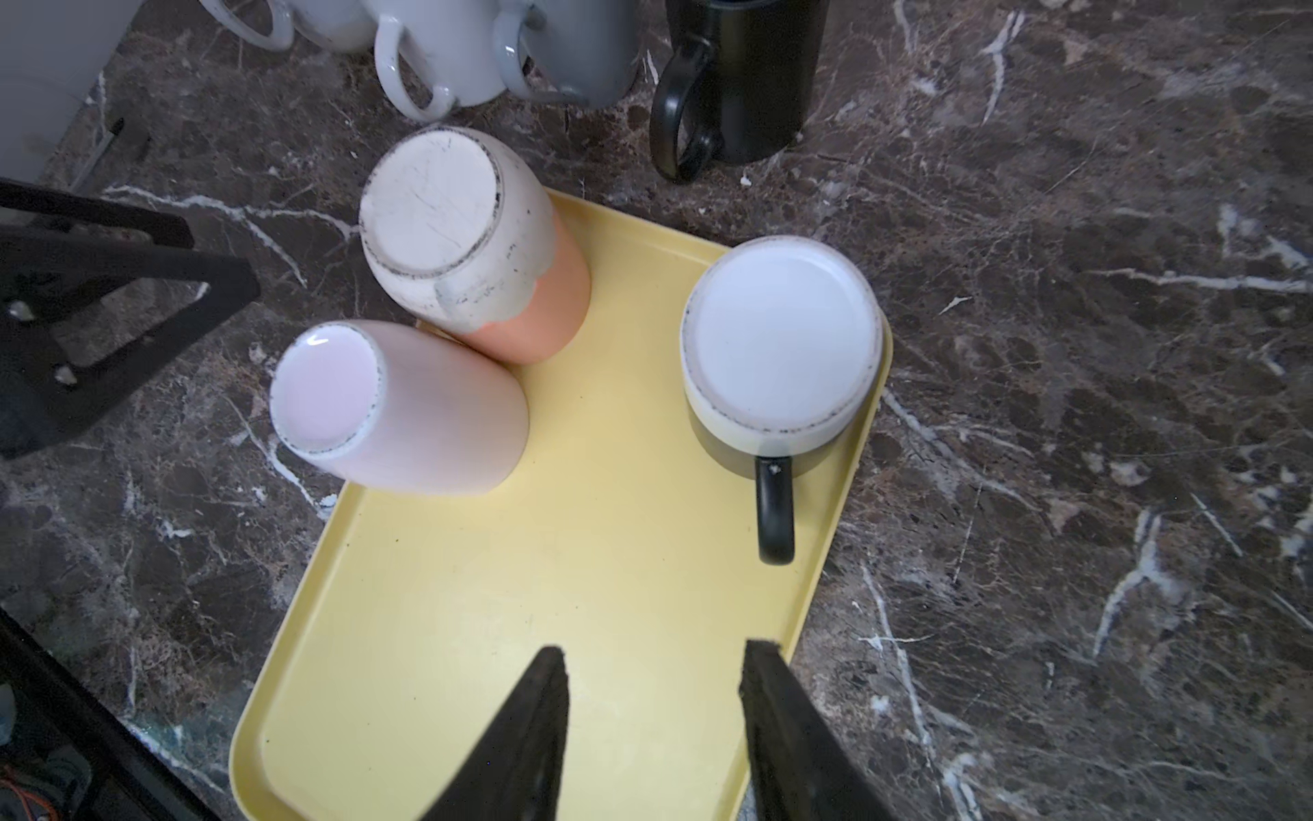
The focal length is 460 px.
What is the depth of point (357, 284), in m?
0.320
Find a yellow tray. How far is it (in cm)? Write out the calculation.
Position in the image: (604, 557)
Edges: (348, 483), (796, 641)
Size in pixels = √((796 - 348)² + (641 - 483)²) = 475 px
True size ≈ 27.4 cm
Depth = focal length × true size / size in pixels = 460 × 27.4 / 475 = 26.5 cm
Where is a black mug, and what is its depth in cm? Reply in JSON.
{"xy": [740, 70], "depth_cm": 22.0}
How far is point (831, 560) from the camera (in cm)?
24.0
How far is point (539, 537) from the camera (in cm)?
26.5
